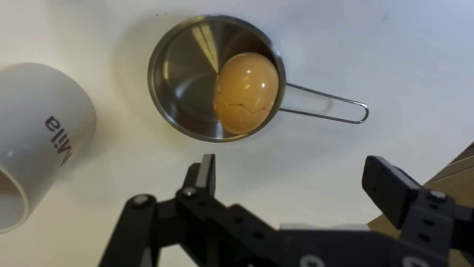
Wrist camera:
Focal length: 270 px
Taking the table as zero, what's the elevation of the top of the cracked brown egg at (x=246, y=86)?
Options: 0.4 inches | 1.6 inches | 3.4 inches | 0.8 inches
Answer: 1.6 inches
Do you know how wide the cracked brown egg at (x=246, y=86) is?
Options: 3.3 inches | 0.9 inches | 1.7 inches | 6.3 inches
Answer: 1.7 inches
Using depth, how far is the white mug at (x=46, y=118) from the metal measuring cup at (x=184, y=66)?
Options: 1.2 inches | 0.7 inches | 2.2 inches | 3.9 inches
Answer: 3.9 inches
